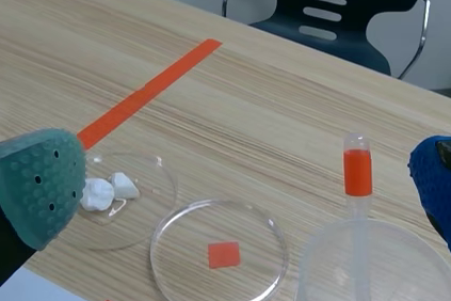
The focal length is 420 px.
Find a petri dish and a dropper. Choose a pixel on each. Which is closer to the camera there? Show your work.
Petri dish: pixel (220, 255), depth ≈ 28.5 cm
Dropper: pixel (358, 243), depth ≈ 20.7 cm
Comparison: 20.7 < 28.5
Closer: dropper
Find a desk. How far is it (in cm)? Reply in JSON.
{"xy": [261, 99], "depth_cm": 43.1}
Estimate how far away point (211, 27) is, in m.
0.528
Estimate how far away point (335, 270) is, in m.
0.212
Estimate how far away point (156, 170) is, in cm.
33.3
